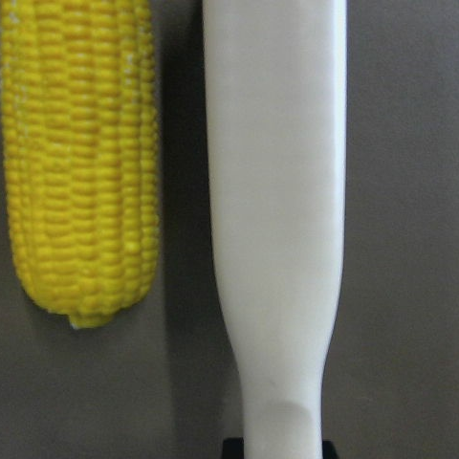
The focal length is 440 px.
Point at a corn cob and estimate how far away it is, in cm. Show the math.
Position in the image: (78, 112)
Edges: (5, 165), (155, 160)
Size in pixels = √((155 − 5)² + (165 − 160)²) = 150 px
True size ≈ 4.9 cm
Distance = focal length × true size / size in pixels = 440 × 4.9 / 150 = 14.4 cm
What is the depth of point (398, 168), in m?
0.203
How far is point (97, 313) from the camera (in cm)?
16.0
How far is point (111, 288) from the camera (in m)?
0.154
